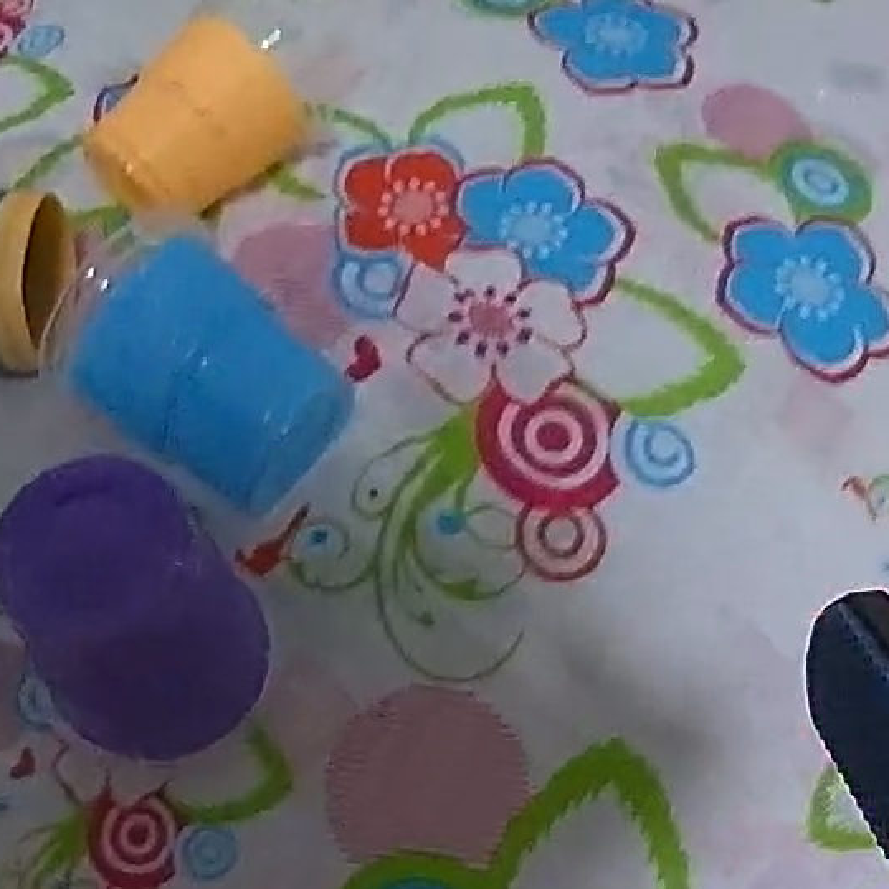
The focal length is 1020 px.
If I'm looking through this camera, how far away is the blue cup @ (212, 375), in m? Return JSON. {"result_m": 0.300}
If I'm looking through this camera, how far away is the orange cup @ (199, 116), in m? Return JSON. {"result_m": 0.381}
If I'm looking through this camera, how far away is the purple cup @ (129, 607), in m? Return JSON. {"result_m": 0.228}
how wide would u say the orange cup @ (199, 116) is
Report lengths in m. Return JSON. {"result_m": 0.081}
